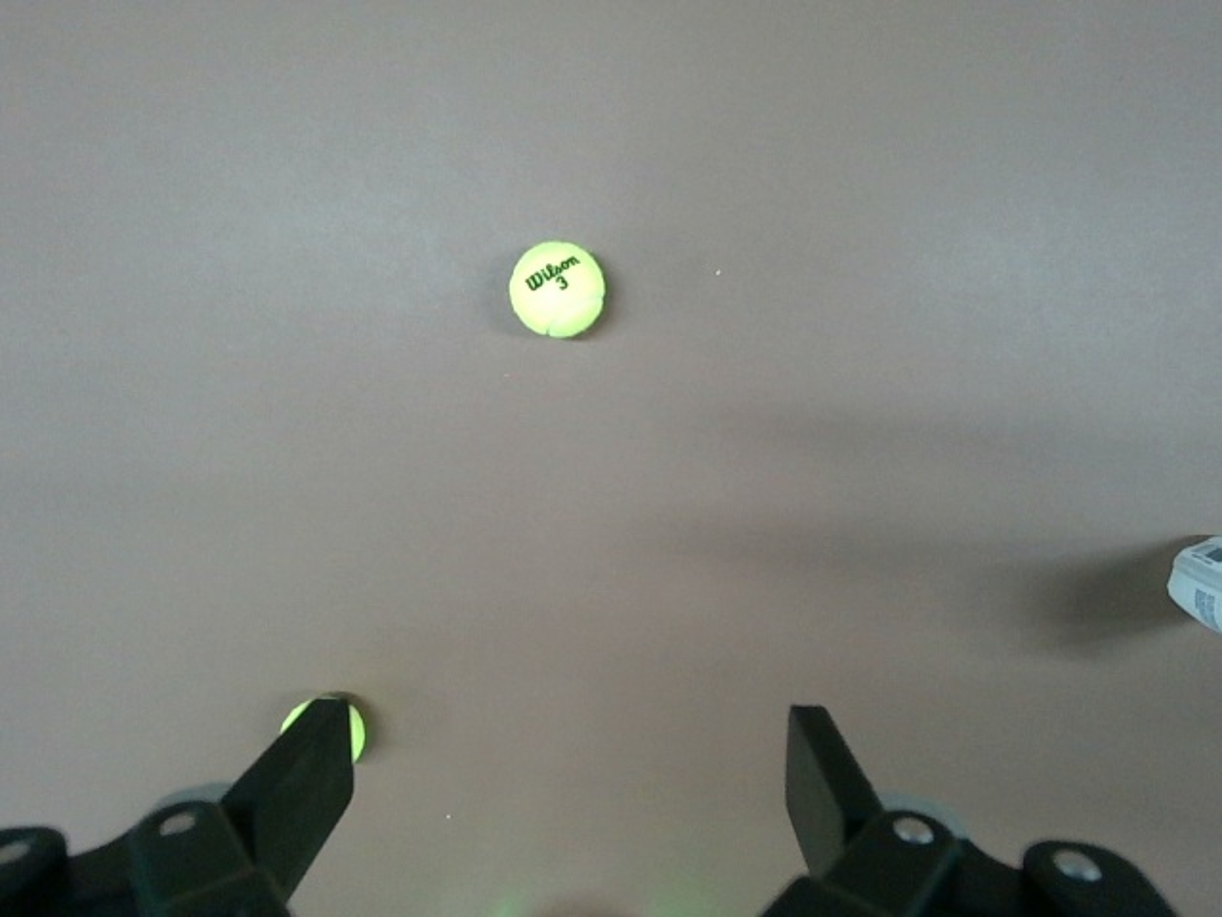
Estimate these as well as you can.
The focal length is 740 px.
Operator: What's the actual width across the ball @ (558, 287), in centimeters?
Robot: 6.8
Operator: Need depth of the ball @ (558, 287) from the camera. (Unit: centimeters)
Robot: 51.5
